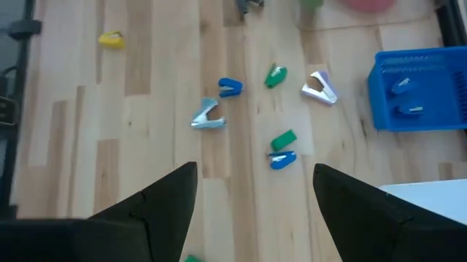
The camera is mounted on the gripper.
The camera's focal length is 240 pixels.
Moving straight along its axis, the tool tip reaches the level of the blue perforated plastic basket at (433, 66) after 27.6cm.
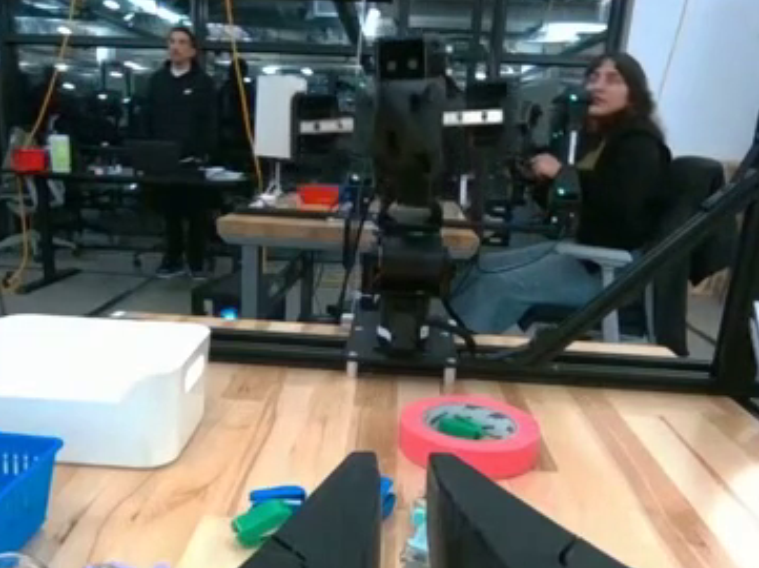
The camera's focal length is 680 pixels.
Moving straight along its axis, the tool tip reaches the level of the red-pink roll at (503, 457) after 37.8cm.
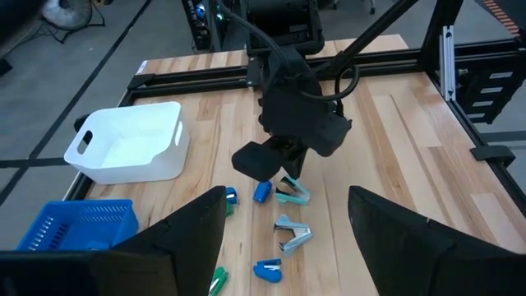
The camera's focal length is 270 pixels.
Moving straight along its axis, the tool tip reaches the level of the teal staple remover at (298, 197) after 28.9cm.
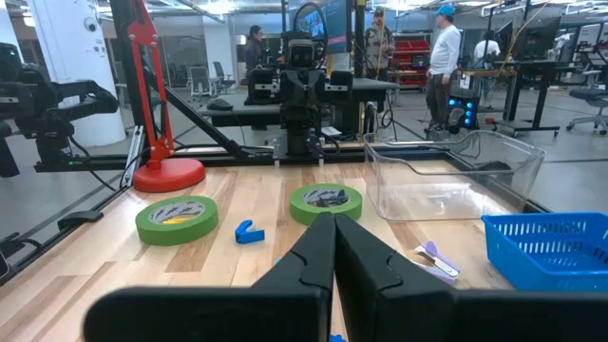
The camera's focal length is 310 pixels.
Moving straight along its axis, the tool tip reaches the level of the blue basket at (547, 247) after 23.6cm.
